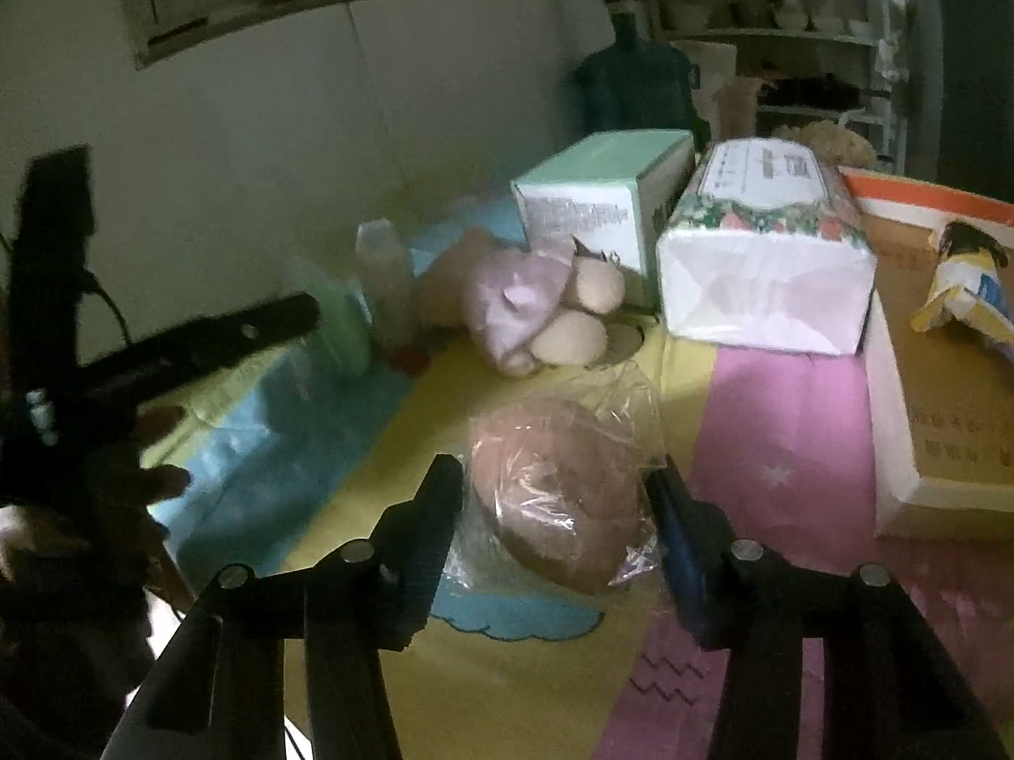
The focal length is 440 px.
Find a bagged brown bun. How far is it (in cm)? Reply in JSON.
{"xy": [555, 479], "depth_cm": 9.3}
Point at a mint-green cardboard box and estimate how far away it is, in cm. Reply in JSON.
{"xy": [611, 190], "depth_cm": 17.6}
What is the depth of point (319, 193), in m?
0.390
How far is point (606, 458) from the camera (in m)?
0.103
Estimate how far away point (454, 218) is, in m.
0.369
